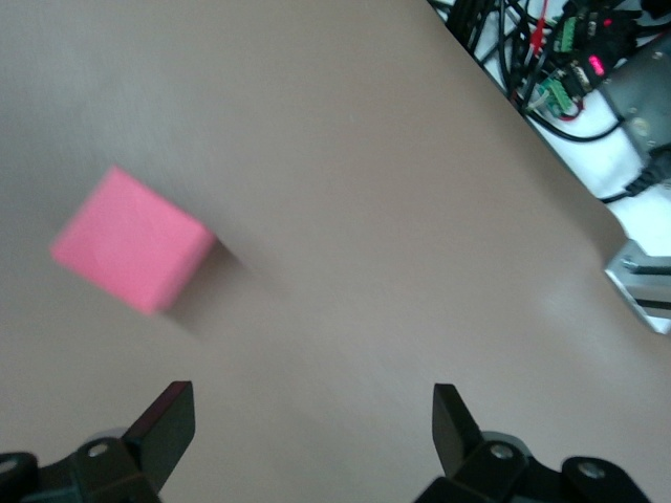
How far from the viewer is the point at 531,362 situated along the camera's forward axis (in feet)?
1.104

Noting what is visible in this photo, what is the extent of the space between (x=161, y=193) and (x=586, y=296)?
1.158ft

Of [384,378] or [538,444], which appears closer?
[384,378]

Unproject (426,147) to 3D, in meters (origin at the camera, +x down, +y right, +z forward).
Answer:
(-0.087, 0.070, 0.324)

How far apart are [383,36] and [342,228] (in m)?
0.157

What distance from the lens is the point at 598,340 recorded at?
13.74 inches

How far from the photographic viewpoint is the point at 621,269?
344mm

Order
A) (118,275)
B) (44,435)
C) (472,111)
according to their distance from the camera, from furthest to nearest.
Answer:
(472,111), (44,435), (118,275)

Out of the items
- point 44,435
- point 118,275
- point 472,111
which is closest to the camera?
point 118,275

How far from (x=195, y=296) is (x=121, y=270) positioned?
69 mm

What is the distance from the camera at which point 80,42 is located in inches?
10.88

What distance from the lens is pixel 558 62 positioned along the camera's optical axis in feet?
1.078

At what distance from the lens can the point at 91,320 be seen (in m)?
0.274

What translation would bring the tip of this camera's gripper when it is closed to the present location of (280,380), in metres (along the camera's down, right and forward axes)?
(0.029, -0.032, 0.134)

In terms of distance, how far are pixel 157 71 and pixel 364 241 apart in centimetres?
19.2

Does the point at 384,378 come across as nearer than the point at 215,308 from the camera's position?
No

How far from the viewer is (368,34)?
0.317 m

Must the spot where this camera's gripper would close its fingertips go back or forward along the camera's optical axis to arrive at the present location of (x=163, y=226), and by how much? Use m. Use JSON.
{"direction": "forward", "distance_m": 0.065}

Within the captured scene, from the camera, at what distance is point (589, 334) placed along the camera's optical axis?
348 mm

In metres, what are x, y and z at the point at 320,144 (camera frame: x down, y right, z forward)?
(-0.085, -0.014, 0.307)

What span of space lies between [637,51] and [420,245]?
0.810 ft

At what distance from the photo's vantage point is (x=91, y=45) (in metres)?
0.278

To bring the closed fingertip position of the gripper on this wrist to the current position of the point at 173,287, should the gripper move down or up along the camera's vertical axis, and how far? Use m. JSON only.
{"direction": "up", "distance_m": 0.043}

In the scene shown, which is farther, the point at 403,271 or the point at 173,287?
the point at 403,271

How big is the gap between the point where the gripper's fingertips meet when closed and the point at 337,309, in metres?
0.145

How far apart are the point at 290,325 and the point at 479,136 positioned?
0.215 m

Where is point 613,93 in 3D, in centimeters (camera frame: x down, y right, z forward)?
(-14.1, 23.9, 35.0)
